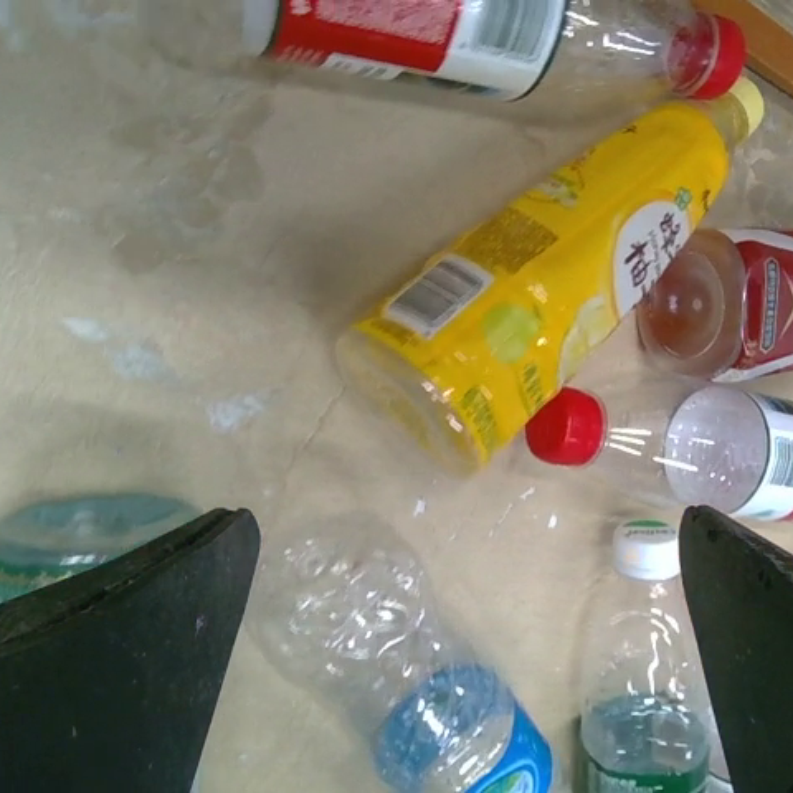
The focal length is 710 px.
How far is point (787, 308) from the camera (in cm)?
29.9
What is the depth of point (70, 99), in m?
0.218
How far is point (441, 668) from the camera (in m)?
0.289
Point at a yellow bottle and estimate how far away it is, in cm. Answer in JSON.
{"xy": [468, 347], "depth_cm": 22.5}
